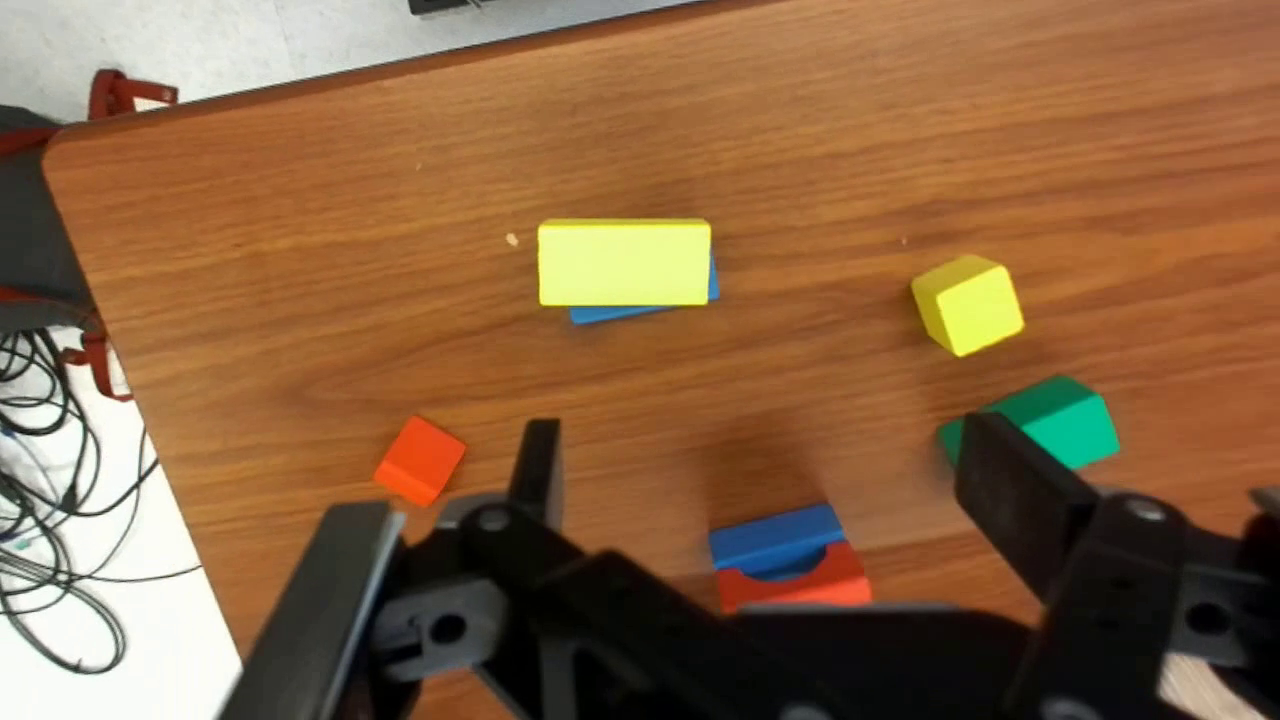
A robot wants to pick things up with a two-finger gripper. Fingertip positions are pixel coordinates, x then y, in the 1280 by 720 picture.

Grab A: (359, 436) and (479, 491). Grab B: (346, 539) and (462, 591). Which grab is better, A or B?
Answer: A

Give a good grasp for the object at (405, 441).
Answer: [[372, 432], [470, 487]]

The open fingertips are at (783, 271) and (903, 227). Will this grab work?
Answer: No

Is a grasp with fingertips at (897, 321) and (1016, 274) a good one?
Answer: Yes

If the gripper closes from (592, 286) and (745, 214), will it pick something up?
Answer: No

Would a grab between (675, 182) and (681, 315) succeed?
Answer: Yes

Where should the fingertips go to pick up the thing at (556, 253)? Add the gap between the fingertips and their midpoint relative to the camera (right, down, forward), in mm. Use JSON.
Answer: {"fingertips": [[623, 185], [626, 312]], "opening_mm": 51, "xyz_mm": [-6, -45, 294]}

